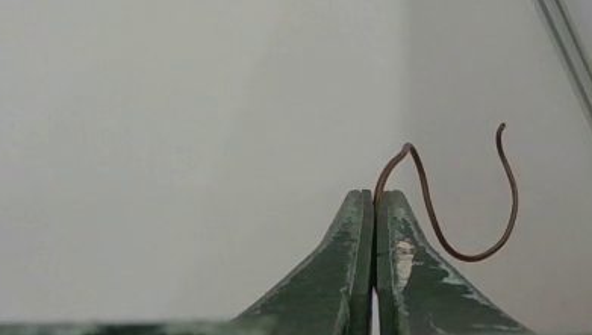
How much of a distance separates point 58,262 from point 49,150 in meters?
0.10

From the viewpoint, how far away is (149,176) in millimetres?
654

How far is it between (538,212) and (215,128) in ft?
1.53

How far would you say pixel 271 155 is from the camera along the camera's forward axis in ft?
2.33

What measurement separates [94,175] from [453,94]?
0.44m

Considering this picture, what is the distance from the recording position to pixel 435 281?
92 millimetres

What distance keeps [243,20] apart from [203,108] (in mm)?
106

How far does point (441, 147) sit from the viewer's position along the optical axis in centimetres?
80.9

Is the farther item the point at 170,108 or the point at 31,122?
the point at 170,108

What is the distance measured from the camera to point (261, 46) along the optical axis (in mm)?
713

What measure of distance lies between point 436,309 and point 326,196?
654 mm

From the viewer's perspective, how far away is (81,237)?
0.62m

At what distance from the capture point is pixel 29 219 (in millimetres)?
608

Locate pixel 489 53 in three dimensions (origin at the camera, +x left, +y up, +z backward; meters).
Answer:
(-0.264, 0.154, -0.856)

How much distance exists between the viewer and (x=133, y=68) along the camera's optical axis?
0.66m

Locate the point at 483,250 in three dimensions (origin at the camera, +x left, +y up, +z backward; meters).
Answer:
(-0.243, -0.107, -0.827)

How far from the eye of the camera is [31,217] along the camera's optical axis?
1.998ft

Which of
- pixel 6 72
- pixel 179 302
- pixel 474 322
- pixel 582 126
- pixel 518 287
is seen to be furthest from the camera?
pixel 582 126

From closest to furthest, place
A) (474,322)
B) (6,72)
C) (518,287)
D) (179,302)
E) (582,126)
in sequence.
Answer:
(474,322), (6,72), (179,302), (518,287), (582,126)

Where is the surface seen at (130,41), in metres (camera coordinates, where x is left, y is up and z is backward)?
(0.158, 0.123, -0.655)

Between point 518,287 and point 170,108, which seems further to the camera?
point 518,287

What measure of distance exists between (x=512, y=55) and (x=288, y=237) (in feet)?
1.36

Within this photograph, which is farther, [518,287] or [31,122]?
[518,287]
